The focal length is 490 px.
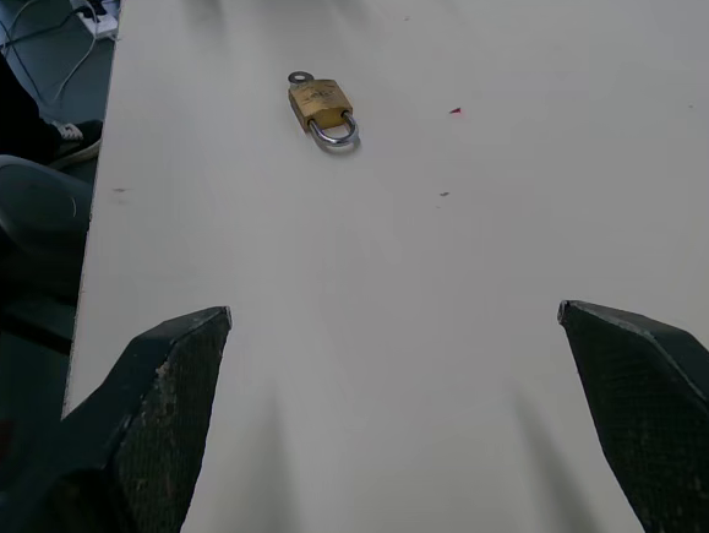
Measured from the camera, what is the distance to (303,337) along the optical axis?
15.7 cm

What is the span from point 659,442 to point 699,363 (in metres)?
0.013

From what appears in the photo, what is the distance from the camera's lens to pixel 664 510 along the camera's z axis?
0.229 feet

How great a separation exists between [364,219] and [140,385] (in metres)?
0.130

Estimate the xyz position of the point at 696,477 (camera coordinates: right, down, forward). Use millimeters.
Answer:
(45, 28, 63)

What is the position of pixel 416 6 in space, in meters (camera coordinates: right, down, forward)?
(0.035, -0.146, 0.272)

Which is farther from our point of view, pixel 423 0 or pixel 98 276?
pixel 423 0

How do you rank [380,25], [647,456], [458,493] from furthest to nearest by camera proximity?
[380,25], [458,493], [647,456]

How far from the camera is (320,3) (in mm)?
272

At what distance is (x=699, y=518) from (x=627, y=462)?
0.016 meters

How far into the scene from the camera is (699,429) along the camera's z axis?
0.063 metres

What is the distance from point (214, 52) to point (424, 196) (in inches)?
5.45

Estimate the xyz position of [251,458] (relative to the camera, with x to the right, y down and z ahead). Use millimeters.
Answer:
(-29, 54, 134)

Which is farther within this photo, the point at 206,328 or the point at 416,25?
the point at 416,25

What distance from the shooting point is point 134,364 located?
0.070 meters

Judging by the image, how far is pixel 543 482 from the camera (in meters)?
0.133

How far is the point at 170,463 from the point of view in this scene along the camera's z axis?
0.071 m

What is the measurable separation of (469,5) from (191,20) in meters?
0.155

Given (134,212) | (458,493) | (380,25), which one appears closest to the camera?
(458,493)

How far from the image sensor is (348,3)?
272mm

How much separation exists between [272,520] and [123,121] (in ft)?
0.598

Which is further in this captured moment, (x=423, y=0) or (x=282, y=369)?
(x=423, y=0)

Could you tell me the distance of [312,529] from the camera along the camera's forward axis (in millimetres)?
124
